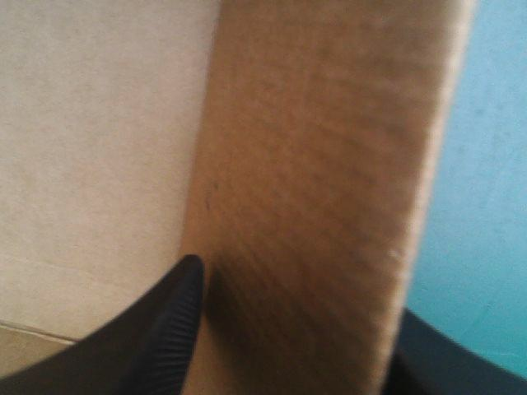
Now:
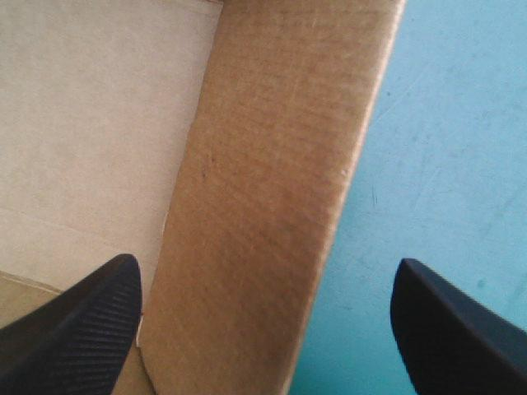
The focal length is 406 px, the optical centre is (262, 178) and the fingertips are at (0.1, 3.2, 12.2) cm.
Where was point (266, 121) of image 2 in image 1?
[269, 139]
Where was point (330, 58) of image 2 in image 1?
[354, 30]
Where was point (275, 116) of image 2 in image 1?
[280, 132]
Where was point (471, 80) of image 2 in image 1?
out of view
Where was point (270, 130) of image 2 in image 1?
[275, 154]
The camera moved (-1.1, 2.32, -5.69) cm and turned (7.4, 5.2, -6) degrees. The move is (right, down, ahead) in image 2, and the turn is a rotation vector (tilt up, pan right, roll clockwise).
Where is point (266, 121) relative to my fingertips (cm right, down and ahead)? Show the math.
In image 1: (269, 139)
Lens distortion: small
With the camera's turn undone = (269, 139) rotated by (-7.4, -5.2, 6) degrees = (233, 190)
Parallax in y = 190 - 121 = 69 px
Pixels from centre = 190 - 178 = 12 px
Depth = (focal length × move down - pixels from centre × move ahead) / parallax = (406 × 2.32 - 12 × (-5.69)) / 69 = (941.92 - (-68.28)) / 69 = 1010.2 / 69 = 14.6 cm
Right of the camera = (x - centre x) × depth / focal length = (266 - 262) × 14.6 / 406 = 0.1 cm
Down from the camera = (y - centre y) × depth / focal length = (121 - 178) × 14.6 / 406 = -2.0 cm
Offset = (right, down, depth) - fingertips = (0.1, -2.0, 14.6) - (0.1, 3.2, 12.2) = (0.0, -5.2, 2.4) cm
Is that point where the fingertips would close? no
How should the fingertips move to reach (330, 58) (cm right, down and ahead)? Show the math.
In image 1: (354, 30)
Lens distortion: small
With the camera's turn undone = (354, 30) rotated by (-7.4, -5.2, 6) degrees = (325, 97)
Parallax in y = 97 - 58 = 39 px
Pixels from centre = 97 - 178 = -81 px
Depth = (focal length × move down - pixels from centre × move ahead) / parallax = (406 × 2.32 - (-81) × (-5.69)) / 39 = (941.92 - 460.89) / 39 = 481.03 / 39 = 12.3 cm
Right of the camera = (x - centre x) × depth / focal length = (330 - 262) × 12.3 / 406 = 2.1 cm
Down from the camera = (y - centre y) × depth / focal length = (58 - 178) × 12.3 / 406 = -3.6 cm
Offset = (right, down, depth) - fingertips = (2.1, -3.6, 12.3) - (0.1, 3.2, 12.2) = (2.0, -6.8, 0.1) cm
Is that point where the fingertips would close? no
